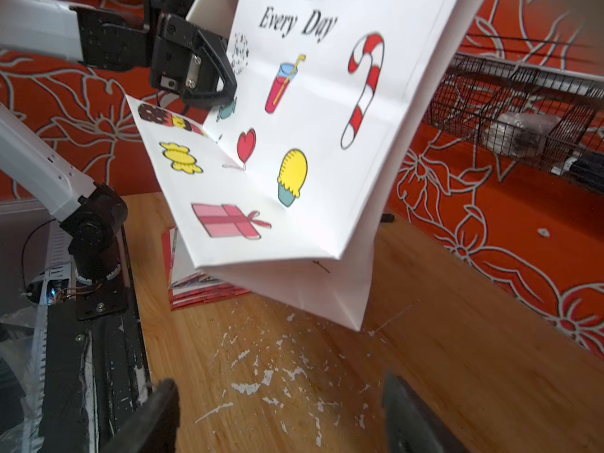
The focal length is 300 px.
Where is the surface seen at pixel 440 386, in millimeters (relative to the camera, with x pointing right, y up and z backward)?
(207, -225, -477)

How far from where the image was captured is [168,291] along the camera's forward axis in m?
0.517

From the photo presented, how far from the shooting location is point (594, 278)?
0.608m

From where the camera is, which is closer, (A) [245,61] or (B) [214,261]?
(B) [214,261]

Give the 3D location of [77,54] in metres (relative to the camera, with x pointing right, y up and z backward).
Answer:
(-0.259, 0.184, -0.327)

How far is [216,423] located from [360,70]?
0.401 metres

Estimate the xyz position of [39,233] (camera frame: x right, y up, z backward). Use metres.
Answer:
(-0.542, -0.014, -0.585)

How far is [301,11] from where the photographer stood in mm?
195

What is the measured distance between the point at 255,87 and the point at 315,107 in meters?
0.080

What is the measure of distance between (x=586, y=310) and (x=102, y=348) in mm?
857

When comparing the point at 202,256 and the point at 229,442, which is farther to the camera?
the point at 229,442

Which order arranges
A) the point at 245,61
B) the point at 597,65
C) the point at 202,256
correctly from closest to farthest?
the point at 202,256 < the point at 245,61 < the point at 597,65

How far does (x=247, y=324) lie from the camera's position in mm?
504

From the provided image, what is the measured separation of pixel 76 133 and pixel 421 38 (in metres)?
0.787

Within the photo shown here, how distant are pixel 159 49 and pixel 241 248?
25.2cm

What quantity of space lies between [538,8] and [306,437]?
2.643 feet

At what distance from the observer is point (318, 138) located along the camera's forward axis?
6.52 inches

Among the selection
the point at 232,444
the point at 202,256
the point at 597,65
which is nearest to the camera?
the point at 202,256

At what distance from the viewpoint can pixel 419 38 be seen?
0.127 m

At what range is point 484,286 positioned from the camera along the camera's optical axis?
2.309 feet

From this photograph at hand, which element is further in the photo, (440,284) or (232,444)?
(440,284)

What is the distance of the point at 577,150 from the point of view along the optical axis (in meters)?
0.510

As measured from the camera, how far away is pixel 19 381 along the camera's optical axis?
368 mm
